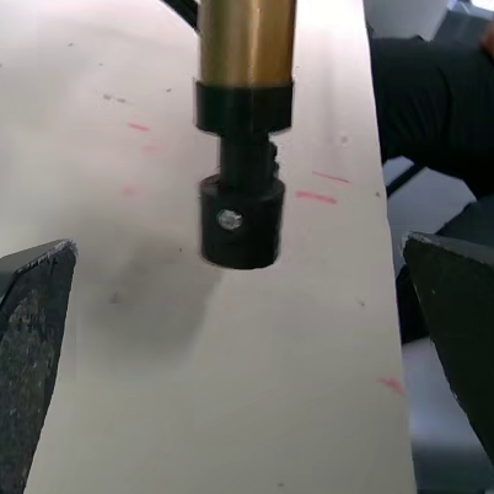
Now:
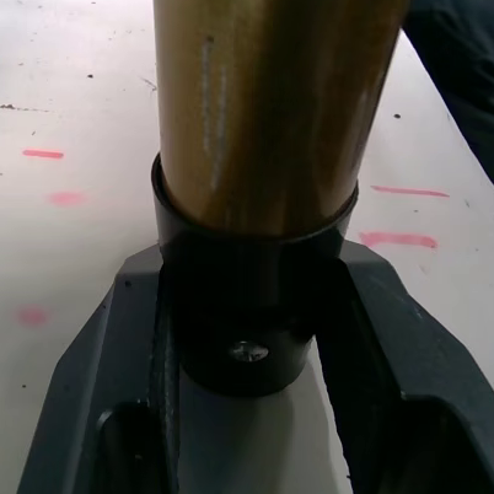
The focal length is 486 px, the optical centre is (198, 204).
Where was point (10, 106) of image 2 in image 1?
[122, 99]
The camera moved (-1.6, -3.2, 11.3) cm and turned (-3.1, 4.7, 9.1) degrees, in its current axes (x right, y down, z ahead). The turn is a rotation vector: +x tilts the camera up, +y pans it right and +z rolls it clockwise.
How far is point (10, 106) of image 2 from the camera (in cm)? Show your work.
Match in image 1: (122, 99)
Lens distortion: small
With the camera's turn undone = (122, 99) rotated by (3.1, -4.7, -9.1) degrees = (61, 86)
Disparity in x = 61 - 10 = 51 px
Pixels from centre = 61 - 198 = -137 px
Depth = (focal length * move right - pixels from centre * move ahead) / disparity = (486 * (-1.6) - (-137) * 11.3) / 51 = (-777.6 - (-1548.1)) / 51 = 770.5 / 51 = 15.1 cm
